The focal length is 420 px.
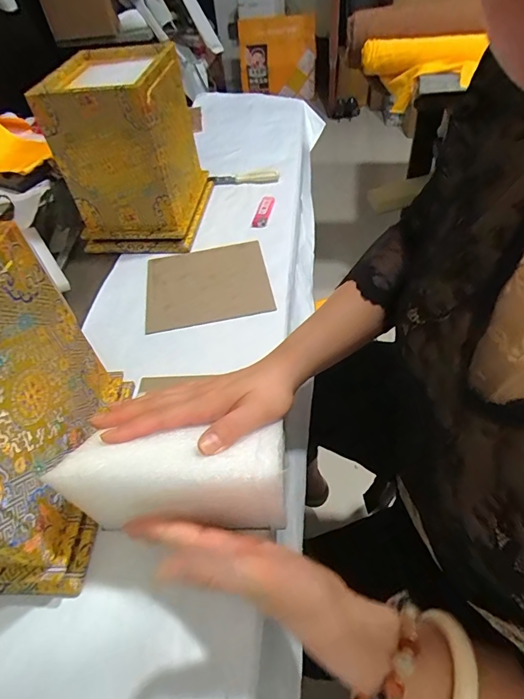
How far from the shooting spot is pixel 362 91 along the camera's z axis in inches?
96.44

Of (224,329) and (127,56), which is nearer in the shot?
(224,329)

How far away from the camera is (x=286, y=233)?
2.110ft

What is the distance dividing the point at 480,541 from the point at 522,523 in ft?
0.11

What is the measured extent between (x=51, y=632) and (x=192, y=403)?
0.669ft

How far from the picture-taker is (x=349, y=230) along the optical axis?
199.4cm

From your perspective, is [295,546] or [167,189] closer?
[295,546]

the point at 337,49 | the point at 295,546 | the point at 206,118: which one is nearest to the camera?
the point at 295,546

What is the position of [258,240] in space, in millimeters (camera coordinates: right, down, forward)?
(-5, -166, 631)

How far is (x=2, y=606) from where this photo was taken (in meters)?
0.34

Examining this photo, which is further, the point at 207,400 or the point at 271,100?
the point at 271,100

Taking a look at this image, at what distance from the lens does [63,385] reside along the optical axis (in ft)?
1.14

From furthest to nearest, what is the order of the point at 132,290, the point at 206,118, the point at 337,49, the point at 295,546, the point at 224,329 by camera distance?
1. the point at 337,49
2. the point at 206,118
3. the point at 132,290
4. the point at 224,329
5. the point at 295,546

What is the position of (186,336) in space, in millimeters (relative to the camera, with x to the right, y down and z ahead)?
(-94, -16, 521)

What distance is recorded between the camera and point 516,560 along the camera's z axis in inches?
9.04

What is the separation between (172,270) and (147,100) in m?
0.21

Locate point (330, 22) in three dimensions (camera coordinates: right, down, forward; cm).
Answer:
(38.0, -181.5, 230.8)

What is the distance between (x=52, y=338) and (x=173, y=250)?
0.33 metres

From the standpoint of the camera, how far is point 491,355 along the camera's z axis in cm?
24.5

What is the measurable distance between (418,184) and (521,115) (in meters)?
1.57

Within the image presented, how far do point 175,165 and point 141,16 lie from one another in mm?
972

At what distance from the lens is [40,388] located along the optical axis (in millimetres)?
318

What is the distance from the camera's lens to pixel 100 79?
0.61m
